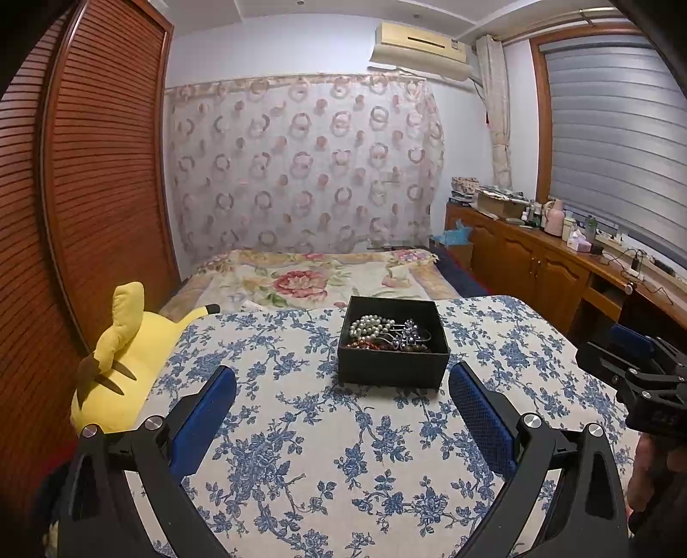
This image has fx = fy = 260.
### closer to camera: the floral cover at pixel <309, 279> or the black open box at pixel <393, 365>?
the black open box

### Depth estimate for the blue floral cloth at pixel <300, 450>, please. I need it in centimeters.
approx. 22.6cm

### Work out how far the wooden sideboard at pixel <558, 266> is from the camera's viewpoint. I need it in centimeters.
approx. 110.2cm

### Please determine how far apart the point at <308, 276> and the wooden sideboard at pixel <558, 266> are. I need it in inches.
approx. 54.4in

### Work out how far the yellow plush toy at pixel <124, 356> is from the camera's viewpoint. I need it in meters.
approx. 0.423m

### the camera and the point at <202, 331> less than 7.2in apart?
no

